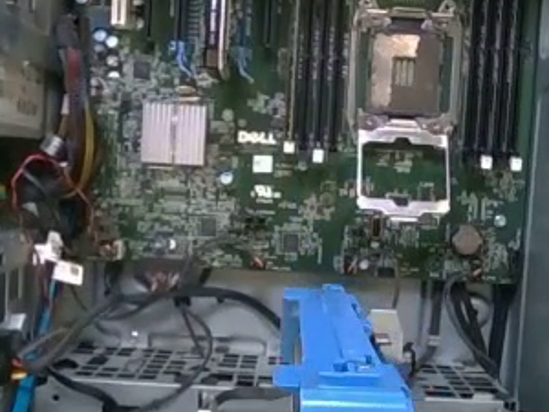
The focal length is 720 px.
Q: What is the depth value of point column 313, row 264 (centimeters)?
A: 50.8 centimeters
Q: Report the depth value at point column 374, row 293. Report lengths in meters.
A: 0.519 meters
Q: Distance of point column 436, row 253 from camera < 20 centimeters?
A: nope
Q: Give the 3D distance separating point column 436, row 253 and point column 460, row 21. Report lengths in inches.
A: 6.4 inches
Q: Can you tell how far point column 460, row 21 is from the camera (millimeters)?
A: 497 millimeters
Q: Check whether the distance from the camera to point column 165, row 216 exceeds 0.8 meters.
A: nope
